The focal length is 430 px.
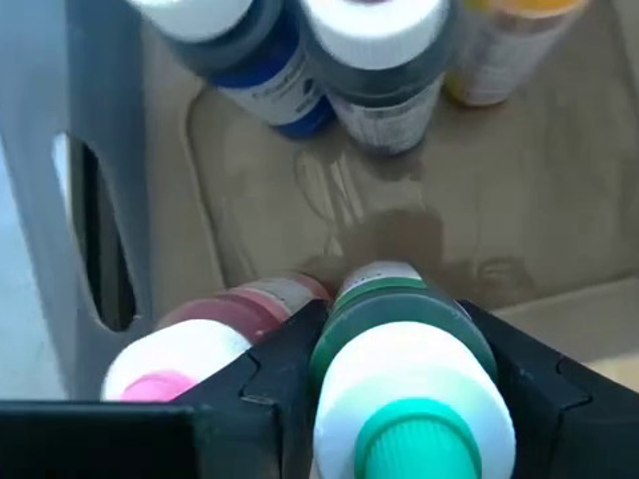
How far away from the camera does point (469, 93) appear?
15.3 centimetres

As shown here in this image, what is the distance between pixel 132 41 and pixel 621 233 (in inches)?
8.32

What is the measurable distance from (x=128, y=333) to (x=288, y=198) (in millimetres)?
89

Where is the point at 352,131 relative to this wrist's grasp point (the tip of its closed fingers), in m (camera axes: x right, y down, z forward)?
(-0.006, -0.056, 0.033)

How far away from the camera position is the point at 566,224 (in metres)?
0.159

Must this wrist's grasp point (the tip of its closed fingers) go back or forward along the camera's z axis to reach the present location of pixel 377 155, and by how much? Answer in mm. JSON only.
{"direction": "forward", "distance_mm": 56}

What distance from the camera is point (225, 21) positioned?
0.085m

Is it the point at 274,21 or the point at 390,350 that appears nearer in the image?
the point at 390,350

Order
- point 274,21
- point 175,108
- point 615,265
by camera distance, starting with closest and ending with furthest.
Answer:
point 274,21, point 615,265, point 175,108

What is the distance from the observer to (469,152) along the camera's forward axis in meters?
0.165

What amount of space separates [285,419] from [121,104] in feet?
0.554

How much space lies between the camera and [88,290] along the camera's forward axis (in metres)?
0.188

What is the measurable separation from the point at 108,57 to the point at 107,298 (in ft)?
0.333

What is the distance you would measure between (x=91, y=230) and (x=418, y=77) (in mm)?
155

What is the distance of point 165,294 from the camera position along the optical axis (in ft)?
0.614

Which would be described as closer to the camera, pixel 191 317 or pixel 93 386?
pixel 191 317

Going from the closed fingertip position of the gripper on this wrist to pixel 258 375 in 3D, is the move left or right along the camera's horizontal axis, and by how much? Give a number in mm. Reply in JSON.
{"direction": "left", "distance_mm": 27}

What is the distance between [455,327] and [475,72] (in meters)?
0.098

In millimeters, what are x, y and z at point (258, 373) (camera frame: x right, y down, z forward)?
(-9, 21, 69)

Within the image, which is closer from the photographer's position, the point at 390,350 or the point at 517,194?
the point at 390,350

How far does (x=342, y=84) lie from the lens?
9.6cm

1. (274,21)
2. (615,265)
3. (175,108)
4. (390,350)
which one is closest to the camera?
(390,350)

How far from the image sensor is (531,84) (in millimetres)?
161

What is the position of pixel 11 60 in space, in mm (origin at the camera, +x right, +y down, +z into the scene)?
(-132, -77, 193)

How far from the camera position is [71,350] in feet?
0.617

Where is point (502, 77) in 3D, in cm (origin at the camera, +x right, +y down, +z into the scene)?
(6.0, -5.2, 13.6)

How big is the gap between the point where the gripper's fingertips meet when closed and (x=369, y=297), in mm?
30
